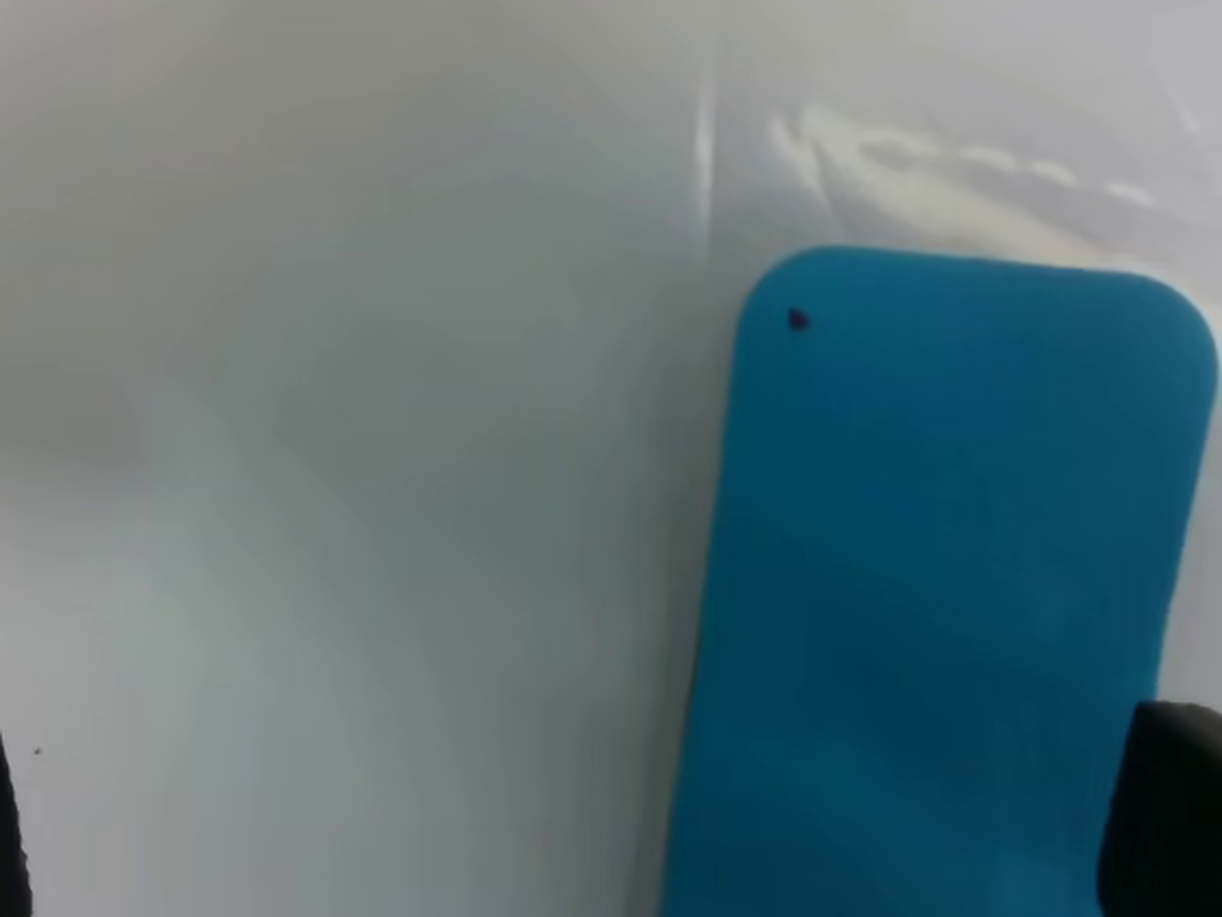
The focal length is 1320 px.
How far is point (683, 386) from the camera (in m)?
0.157
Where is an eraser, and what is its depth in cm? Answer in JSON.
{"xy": [943, 642], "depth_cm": 13.9}
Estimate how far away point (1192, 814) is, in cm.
10.6
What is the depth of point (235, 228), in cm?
17.0
